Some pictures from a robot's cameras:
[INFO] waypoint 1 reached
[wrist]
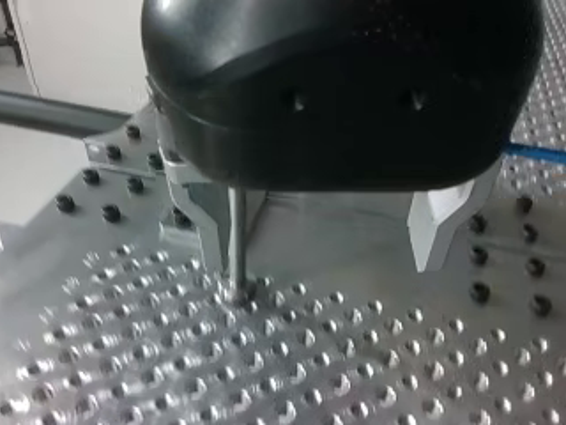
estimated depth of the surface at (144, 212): 0.322 m
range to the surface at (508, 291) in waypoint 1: 0.289 m
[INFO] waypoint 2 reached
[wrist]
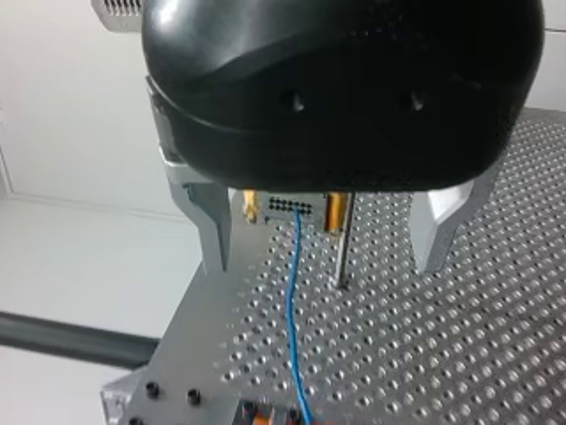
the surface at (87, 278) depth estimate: 1.500 m
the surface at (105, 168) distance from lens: 1.682 m
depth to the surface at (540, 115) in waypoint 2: 0.867 m
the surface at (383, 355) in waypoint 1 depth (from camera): 0.252 m
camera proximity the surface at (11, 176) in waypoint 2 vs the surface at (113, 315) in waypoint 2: the surface at (113, 315) in waypoint 2
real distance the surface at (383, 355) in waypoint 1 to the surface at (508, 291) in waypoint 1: 0.087 m
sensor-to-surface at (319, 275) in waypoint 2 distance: 0.505 m
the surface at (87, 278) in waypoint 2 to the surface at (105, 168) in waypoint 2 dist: 0.368 m
